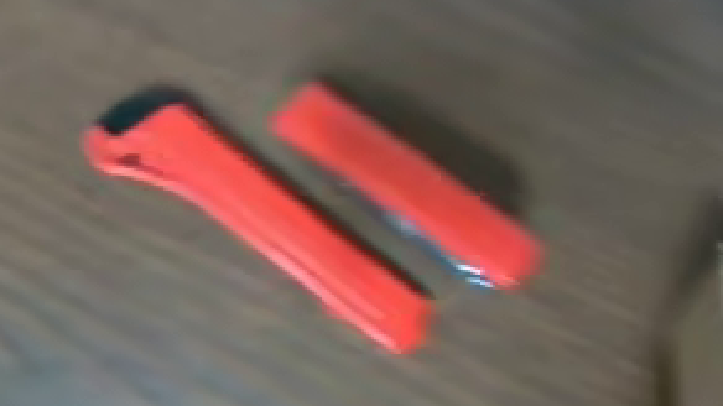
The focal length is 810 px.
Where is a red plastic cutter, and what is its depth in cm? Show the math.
Position in the image: (152, 144)
Edges: (109, 111), (428, 310)
Span in the image = sqrt((428 - 109)^2 + (310 - 111)^2) = 376 px
True span: about 14.9 cm
Depth = focal length * true span / span in the image = 810 * 14.9 / 376 = 32.1 cm
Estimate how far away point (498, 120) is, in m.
0.327
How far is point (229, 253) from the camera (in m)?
0.319
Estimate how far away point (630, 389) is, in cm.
30.9
